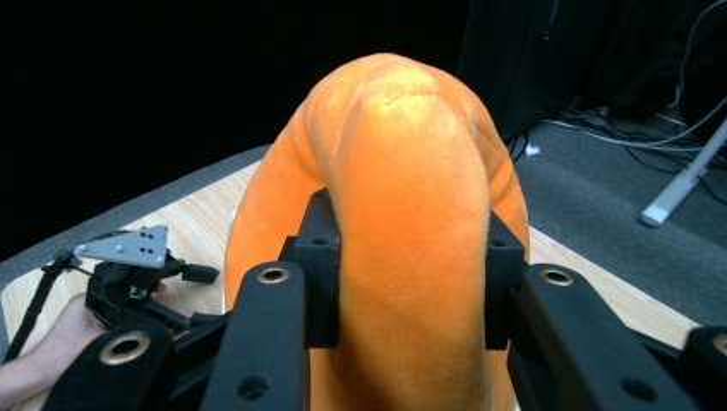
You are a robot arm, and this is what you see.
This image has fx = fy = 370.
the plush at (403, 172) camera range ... 7.1 cm
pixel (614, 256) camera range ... 124.4 cm
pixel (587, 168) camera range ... 157.5 cm
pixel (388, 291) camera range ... 7.4 cm
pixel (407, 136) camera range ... 7.1 cm
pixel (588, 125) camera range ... 178.5 cm
